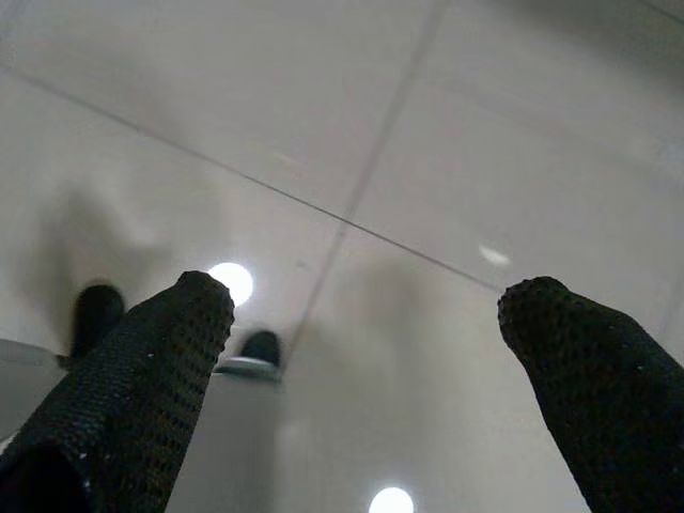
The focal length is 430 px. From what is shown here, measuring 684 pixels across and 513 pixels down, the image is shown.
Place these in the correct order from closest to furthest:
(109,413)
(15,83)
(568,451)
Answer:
(109,413), (568,451), (15,83)

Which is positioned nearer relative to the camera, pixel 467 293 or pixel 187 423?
pixel 187 423

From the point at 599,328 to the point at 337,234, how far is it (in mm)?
562

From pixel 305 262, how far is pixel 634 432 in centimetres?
56.9

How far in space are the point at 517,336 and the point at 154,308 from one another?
77 mm

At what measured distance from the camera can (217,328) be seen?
94mm

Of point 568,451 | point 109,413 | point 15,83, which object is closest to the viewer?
point 109,413

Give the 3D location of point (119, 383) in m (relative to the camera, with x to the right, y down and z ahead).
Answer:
(-0.032, 0.019, 0.061)

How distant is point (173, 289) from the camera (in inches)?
3.49

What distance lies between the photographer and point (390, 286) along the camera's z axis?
0.636 meters

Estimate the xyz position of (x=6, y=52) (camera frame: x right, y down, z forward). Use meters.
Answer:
(-0.467, -0.277, 0.601)

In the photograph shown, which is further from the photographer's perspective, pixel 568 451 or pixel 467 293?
pixel 467 293

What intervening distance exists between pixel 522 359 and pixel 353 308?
536 millimetres

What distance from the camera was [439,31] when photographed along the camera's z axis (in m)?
0.679

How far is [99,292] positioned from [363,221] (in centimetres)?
37.2

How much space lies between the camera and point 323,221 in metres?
0.632

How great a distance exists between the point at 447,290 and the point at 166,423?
0.606 m

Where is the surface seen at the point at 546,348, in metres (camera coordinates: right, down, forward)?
(0.041, 0.020, 0.085)

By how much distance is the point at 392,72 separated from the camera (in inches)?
26.01

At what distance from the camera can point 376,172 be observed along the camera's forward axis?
2.117 ft

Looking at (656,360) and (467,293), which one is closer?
(656,360)

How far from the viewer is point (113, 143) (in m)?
0.611

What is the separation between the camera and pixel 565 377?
3.12 inches
